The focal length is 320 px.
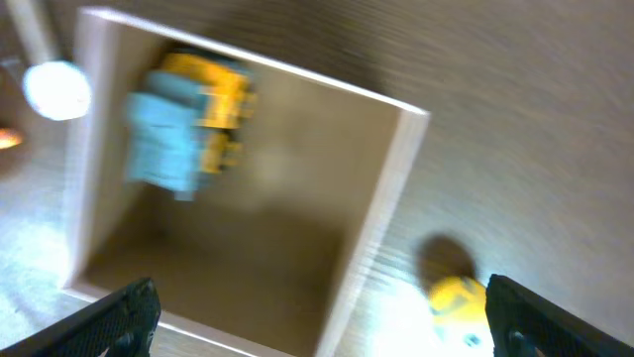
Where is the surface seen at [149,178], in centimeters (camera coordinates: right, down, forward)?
(-12.3, 0.1, 23.8)

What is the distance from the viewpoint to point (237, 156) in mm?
292

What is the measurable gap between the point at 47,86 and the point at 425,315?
0.410 metres

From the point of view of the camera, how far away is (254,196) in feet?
0.981

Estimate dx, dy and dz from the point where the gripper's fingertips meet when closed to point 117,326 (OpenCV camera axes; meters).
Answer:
(-0.047, 0.001, -0.018)

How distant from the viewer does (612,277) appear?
27.8cm

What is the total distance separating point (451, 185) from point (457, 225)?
0.122 ft

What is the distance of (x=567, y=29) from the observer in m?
0.241

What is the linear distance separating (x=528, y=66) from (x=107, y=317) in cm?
30.2

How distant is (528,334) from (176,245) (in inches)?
12.04

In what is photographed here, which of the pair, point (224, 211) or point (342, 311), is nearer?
point (342, 311)

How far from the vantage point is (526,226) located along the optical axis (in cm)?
27.7

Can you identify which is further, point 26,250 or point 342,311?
point 26,250

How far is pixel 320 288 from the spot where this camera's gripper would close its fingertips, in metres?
0.228

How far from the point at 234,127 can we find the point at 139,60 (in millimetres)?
89

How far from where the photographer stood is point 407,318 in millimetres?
310

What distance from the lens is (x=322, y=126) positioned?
0.909 feet

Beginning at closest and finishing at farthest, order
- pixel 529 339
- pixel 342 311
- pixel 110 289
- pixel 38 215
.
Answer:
1. pixel 529 339
2. pixel 342 311
3. pixel 110 289
4. pixel 38 215

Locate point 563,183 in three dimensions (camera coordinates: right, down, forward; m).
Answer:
(0.208, 0.006, 0.265)

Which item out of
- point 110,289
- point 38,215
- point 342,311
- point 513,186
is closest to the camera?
point 342,311

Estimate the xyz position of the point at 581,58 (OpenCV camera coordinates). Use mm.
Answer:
(205, -91, 244)

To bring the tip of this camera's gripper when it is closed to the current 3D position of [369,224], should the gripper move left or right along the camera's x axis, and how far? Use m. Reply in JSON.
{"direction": "right", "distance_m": 0.035}

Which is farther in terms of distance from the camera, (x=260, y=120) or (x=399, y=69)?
(x=260, y=120)

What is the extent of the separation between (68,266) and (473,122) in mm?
325

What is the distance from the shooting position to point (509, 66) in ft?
0.821

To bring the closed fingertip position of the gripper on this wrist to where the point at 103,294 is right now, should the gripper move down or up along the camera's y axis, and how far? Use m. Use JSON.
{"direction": "down", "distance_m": 0.050}

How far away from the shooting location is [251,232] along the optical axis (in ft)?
1.007
